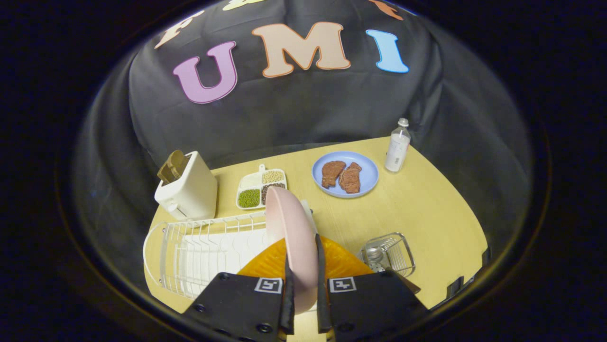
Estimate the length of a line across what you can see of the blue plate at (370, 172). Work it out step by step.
Actual span: about 20.1 cm
Edges: (312, 174), (378, 174)
Span in the image = 378 - 312 = 66 px
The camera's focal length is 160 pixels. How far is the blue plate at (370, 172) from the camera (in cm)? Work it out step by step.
Depth = focal length * actual span / span in the image = 160 * 20.1 / 66 = 48.7 cm
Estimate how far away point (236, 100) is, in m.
0.488
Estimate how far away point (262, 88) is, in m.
0.473
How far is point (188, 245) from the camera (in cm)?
28.3
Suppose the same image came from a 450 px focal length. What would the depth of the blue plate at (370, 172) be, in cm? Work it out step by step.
Depth = focal length * actual span / span in the image = 450 * 20.1 / 66 = 137.0 cm
